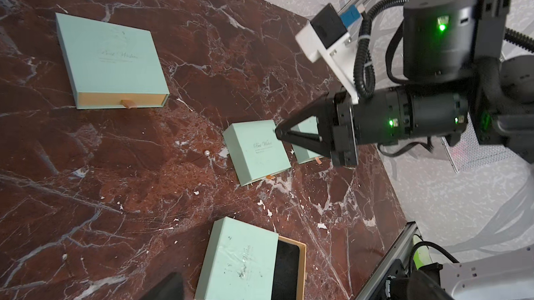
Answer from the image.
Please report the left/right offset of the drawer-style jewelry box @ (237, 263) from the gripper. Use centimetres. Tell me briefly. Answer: Just about 7.5 centimetres left.
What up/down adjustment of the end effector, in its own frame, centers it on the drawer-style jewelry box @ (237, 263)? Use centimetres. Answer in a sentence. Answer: Move the gripper 15.7 centimetres down.
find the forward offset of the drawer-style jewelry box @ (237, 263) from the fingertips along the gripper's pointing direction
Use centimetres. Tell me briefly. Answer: 13.7 centimetres.
